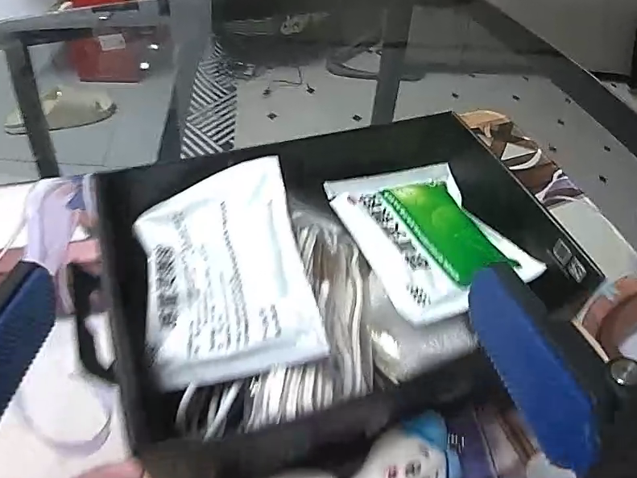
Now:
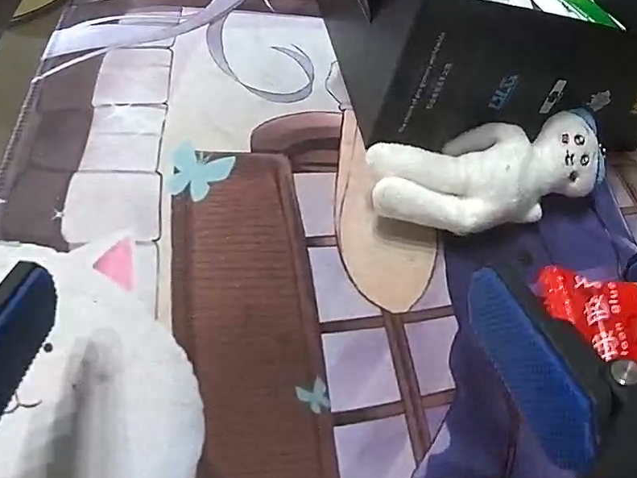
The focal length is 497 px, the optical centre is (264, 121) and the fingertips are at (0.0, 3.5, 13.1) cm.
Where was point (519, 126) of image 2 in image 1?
[330, 472]
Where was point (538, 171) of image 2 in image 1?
out of view
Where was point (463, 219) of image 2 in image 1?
out of view
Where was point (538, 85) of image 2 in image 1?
[358, 415]
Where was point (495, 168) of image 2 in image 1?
out of view
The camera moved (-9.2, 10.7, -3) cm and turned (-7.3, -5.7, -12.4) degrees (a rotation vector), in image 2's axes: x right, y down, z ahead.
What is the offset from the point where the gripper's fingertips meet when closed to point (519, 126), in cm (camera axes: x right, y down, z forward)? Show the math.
Match in image 1: (330, 472)
Lens distortion: too large to triangulate
Depth by eye ≈ 19.9 cm
Right of the camera ≈ 11.3 cm
Down from the camera ≈ 0.2 cm
Offset = (right, down, depth) − fingertips = (11.3, 0.2, 19.9) − (0.0, 3.5, 13.1) = (11.3, -3.3, 6.8) cm
Is that point where the fingertips would close? no
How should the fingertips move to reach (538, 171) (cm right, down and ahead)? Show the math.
Match in image 1: out of view, so can't triangulate
Depth by eye ≈ 17.1 cm
Right of the camera ≈ 10.6 cm
Down from the camera ≈ 1.9 cm
Offset = (right, down, depth) − fingertips = (10.6, 1.9, 17.1) − (0.0, 3.5, 13.1) = (10.6, -1.6, 4.0) cm
Is that point where the fingertips would close? no
